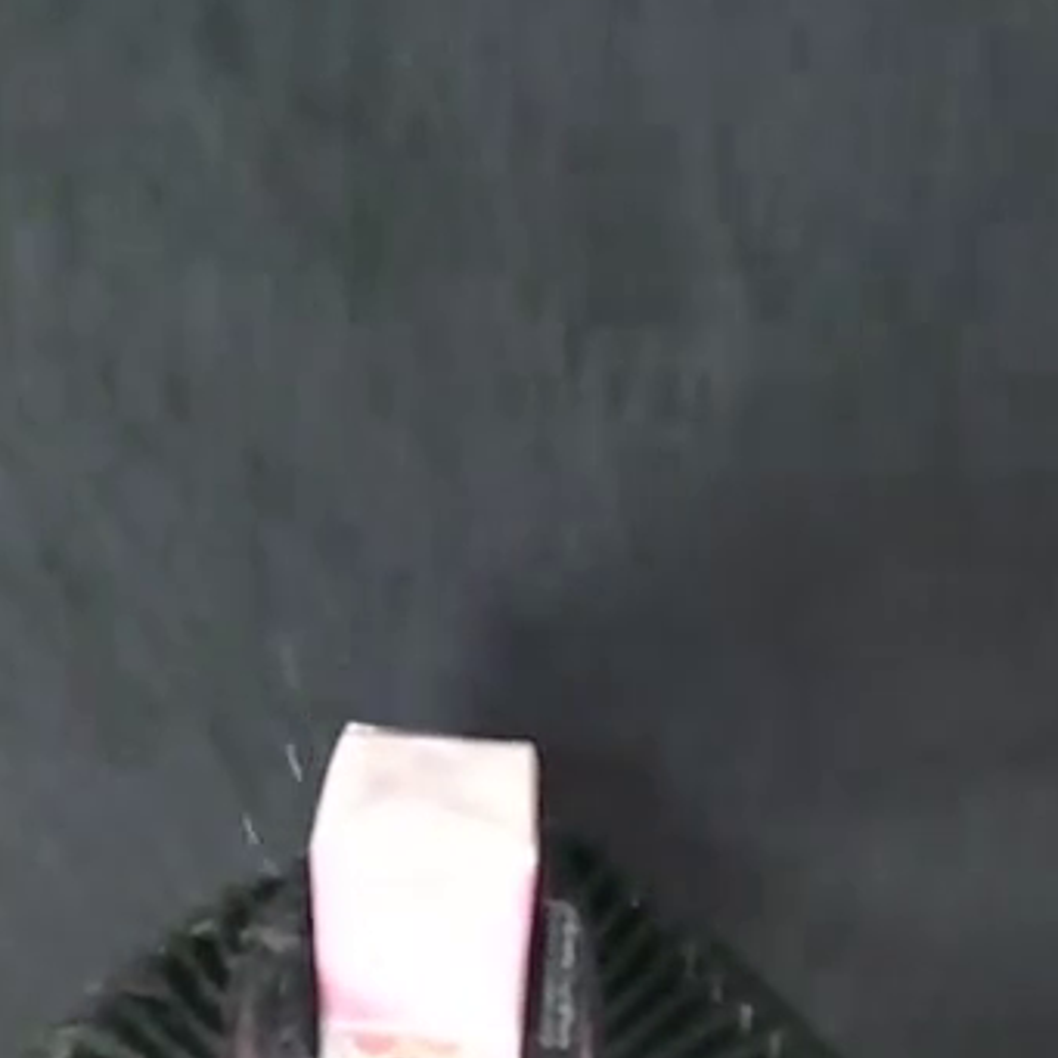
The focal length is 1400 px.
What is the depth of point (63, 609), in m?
0.130
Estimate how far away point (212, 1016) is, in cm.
10.7
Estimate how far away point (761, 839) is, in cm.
13.6
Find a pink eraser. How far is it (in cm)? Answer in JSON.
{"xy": [426, 836], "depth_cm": 11.2}
